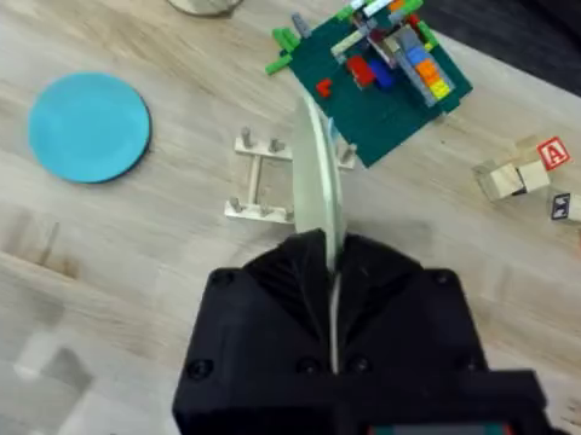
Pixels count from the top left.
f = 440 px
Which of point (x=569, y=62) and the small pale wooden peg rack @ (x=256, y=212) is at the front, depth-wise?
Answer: the small pale wooden peg rack @ (x=256, y=212)
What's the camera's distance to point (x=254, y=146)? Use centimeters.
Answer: around 45.9 centimeters
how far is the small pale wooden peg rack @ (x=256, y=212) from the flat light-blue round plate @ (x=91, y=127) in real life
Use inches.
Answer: around 7.4 inches
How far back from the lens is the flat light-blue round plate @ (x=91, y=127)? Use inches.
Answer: around 18.4 inches
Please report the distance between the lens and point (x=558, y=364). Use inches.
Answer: around 18.3 inches
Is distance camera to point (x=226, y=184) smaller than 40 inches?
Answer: yep
